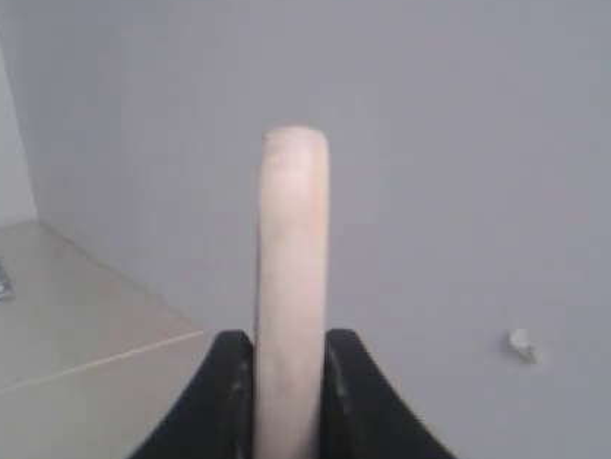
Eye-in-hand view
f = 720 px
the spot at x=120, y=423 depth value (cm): 65.2
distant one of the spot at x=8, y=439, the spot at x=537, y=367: spot at x=8, y=439
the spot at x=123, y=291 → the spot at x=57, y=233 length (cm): 71.8
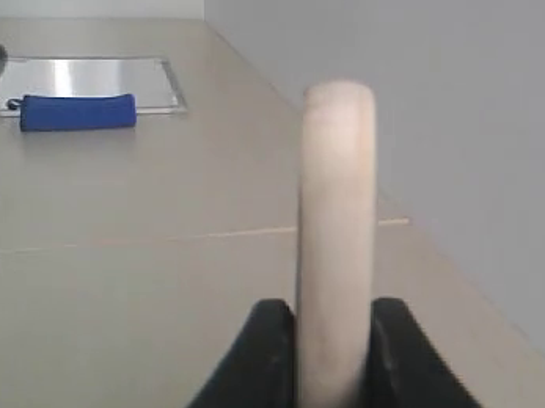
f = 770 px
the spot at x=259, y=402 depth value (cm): 8.8
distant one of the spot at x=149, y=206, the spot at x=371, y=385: spot at x=149, y=206
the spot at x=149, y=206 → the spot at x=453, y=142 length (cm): 32.3
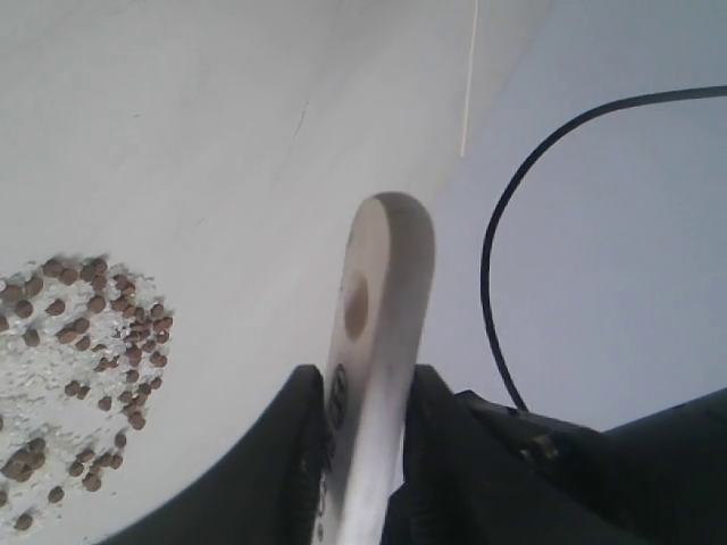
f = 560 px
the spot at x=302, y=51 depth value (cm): 36.9
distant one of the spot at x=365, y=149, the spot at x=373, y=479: spot at x=365, y=149
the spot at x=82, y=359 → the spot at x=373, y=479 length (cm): 23.2
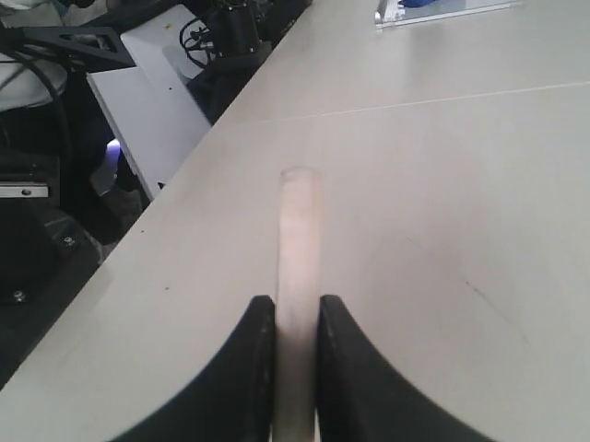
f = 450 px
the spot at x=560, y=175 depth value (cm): 43.1
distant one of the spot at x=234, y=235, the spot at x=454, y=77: spot at x=454, y=77
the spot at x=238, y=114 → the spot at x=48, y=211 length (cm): 37.9
